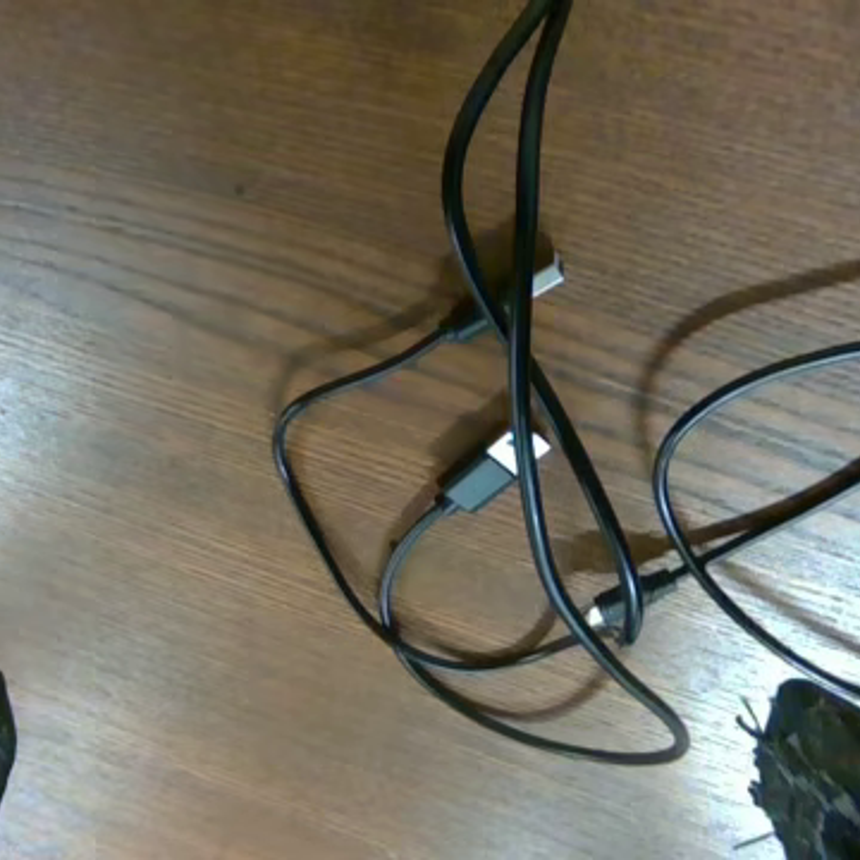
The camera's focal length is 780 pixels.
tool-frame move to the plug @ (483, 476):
Right: 0.9 inches, down: 1.1 inches and forward: 4.4 inches
